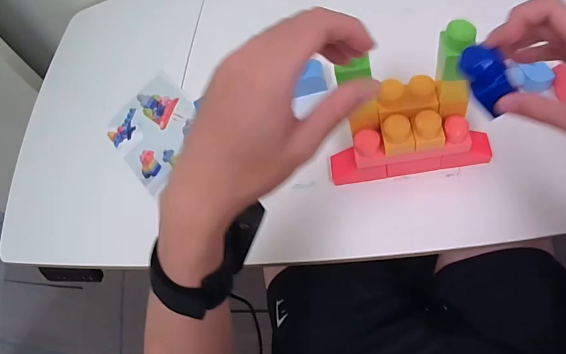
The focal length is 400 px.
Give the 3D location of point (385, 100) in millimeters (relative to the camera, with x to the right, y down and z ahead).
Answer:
(102, -79, 392)

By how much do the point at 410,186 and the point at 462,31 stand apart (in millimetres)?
210

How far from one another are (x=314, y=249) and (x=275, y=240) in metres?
0.051

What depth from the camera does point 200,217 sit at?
240 millimetres

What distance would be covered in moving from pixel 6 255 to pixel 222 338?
57.5 cm

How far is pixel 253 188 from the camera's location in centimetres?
23.3

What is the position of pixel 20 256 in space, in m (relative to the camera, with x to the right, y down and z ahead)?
(-0.503, 0.142, 0.622)

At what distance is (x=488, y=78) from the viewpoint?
0.239 metres

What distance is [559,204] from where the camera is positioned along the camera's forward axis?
1.304 feet

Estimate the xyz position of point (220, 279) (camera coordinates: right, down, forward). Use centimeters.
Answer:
(-4.6, 7.2, 27.8)

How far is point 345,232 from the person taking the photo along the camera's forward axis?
1.576 ft

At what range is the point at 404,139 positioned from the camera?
1.299ft

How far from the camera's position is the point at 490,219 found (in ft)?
1.416

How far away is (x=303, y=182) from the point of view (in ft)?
1.619

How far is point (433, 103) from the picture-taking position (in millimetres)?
387
